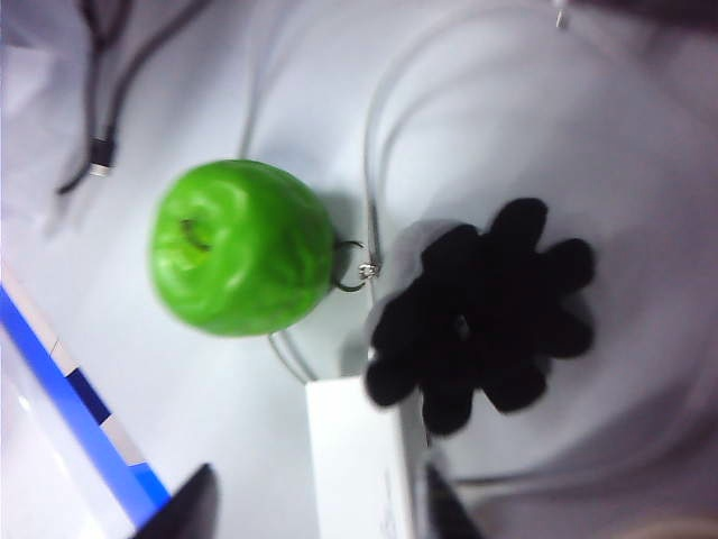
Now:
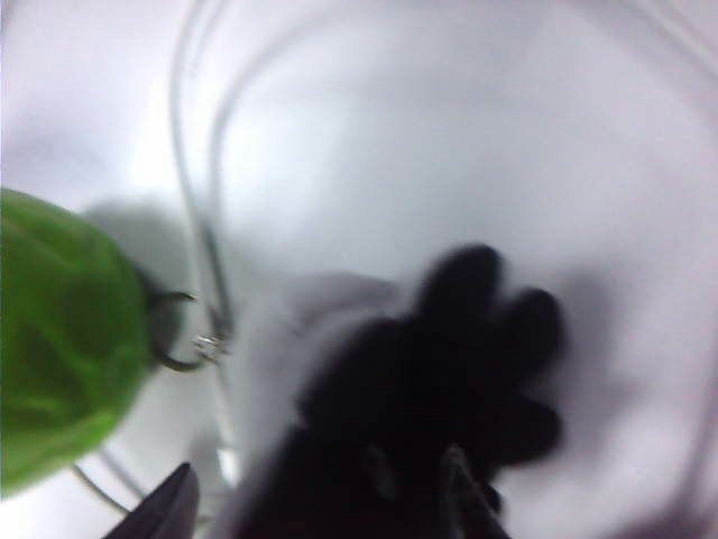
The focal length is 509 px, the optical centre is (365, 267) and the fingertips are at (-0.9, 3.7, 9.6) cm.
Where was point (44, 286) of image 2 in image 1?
[294, 211]
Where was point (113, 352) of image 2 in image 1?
[319, 258]
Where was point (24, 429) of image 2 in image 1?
[273, 281]
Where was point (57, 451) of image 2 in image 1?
[284, 304]
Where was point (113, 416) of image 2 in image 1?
[310, 298]
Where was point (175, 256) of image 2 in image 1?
[352, 220]
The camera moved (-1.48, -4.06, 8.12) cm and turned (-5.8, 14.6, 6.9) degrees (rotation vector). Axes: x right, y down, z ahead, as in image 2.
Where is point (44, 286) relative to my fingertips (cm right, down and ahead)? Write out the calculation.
Match in image 1: (294, 211)
Lens distortion: small
Without the rotation = (294, 211) rotated by (5.8, -14.6, -6.9) degrees = (141, 170)
Parallax in y = 170 - 286 = -116 px
Pixels from centre = 170 - 267 = -97 px
Depth = (focal length * move down - pixels from centre * move ahead) / parallax = (509 * (-4.06) - (-97) * 8.12) / (-116) = (-2066.54 - (-787.64)) / (-116) = -1278.9 / (-116) = 11.0 cm
Right of the camera = (x - centre x) * depth / focal length = (44 - 365) * 11.0 / 509 = -6.9 cm
Down from the camera = (y - centre y) * depth / focal length = (286 - 267) * 11.0 / 509 = 0.4 cm
Offset = (right, down, depth) - fingertips = (-6.9, 0.4, 11.0) - (-0.9, 3.7, 9.6) = (-6.0, -3.3, 1.4) cm
Between the fingers? no
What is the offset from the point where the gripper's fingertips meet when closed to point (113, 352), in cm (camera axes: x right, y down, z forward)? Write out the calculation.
Match in image 1: (319, 258)
Lens distortion: small
Without the rotation = (319, 258) rotated by (5.8, -14.6, -6.9) degrees = (177, 218)
Parallax in y = 218 - 352 = -134 px
Pixels from centre = 218 - 267 = -49 px
Depth = (focal length * move down - pixels from centre * move ahead) / parallax = (509 * (-4.06) - (-49) * 8.12) / (-134) = (-2066.54 - (-397.88)) / (-134) = -1668.66 / (-134) = 12.5 cm
Right of the camera = (x - centre x) * depth / focal length = (113 - 365) * 12.5 / 509 = -6.2 cm
Down from the camera = (y - centre y) * depth / focal length = (352 - 267) * 12.5 / 509 = 2.1 cm
Offset = (right, down, depth) - fingertips = (-6.2, 2.1, 12.5) - (-0.9, 3.7, 9.6) = (-5.3, -1.6, 2.9) cm
Between the fingers? no
